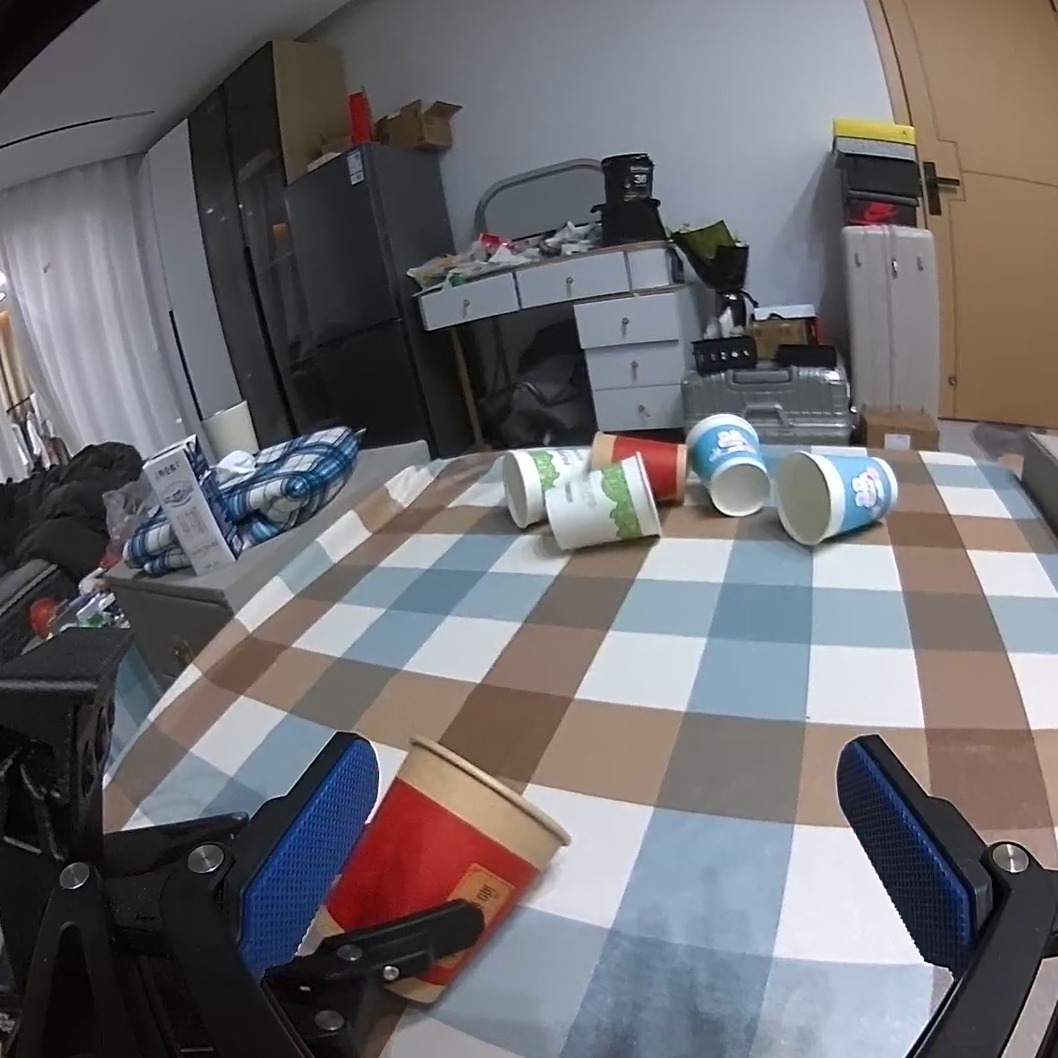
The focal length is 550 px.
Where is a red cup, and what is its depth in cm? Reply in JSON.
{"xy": [448, 834], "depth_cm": 15.6}
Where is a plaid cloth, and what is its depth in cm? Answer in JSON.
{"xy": [716, 956], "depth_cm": 16.9}
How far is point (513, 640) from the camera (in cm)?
36.2
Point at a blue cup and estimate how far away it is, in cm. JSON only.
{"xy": [726, 455], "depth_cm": 44.8}
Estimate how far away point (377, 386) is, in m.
2.00
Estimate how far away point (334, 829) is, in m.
0.09
